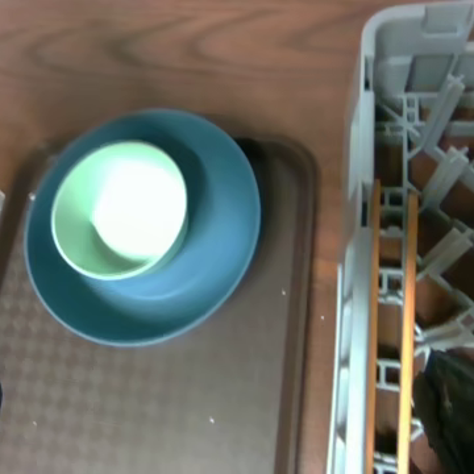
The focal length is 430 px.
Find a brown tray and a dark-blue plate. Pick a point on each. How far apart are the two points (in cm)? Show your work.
Brown tray: pixel (183, 406), depth ~ 33.8 cm
Dark-blue plate: pixel (133, 311), depth ~ 36.5 cm
Difference across the image ~ 8.3 cm
Depth difference = 36.5 - 33.8 = 2.7 cm
Straight-line distance = sqrt(difference across the image**2 + depth difference**2) = sqrt(8.3**2 + 2.7**2) = 8.7 cm
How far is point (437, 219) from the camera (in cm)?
33.0
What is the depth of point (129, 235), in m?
0.392
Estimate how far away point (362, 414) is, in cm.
22.0
